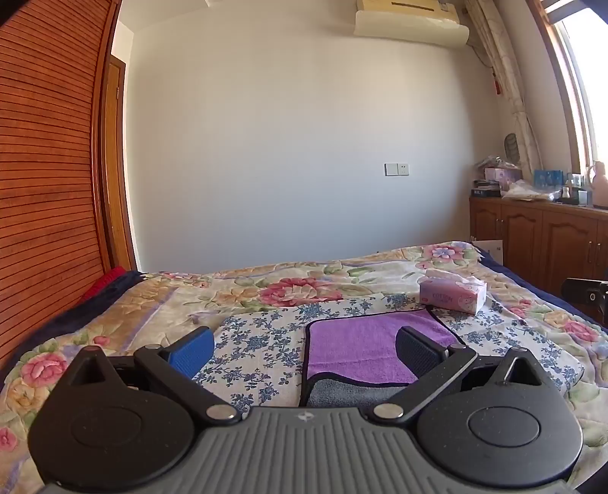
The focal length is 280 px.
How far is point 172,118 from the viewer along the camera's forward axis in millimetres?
1631

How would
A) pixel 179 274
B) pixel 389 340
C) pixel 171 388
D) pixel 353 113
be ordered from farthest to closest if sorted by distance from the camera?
1. pixel 353 113
2. pixel 179 274
3. pixel 389 340
4. pixel 171 388

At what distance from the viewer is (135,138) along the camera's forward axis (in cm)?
164.7

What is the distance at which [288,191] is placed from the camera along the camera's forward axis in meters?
1.80

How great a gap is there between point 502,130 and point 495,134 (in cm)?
9.7

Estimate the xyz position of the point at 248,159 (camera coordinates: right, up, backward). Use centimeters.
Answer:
(-37.9, 67.8, -173.5)

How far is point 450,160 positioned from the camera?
5.763 ft

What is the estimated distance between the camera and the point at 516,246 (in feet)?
4.41

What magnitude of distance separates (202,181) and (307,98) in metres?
0.89

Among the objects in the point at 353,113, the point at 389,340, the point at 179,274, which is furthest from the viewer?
the point at 353,113

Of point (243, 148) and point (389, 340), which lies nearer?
point (389, 340)

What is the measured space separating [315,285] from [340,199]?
1027mm

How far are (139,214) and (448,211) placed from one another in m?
2.25

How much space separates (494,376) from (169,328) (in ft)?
2.43

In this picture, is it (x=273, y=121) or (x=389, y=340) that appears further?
(x=273, y=121)

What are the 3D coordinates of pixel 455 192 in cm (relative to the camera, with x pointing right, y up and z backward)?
(107.6, 51.6, -181.3)

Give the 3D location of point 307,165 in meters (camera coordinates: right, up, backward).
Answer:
(0.005, 0.633, -1.759)

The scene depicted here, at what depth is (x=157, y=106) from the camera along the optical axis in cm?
159.7

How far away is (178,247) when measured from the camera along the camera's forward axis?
186.3cm

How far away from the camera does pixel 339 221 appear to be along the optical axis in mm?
1853

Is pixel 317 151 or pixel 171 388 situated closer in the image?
pixel 171 388

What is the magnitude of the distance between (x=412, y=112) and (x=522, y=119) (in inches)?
31.33

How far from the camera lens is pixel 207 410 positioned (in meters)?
0.06
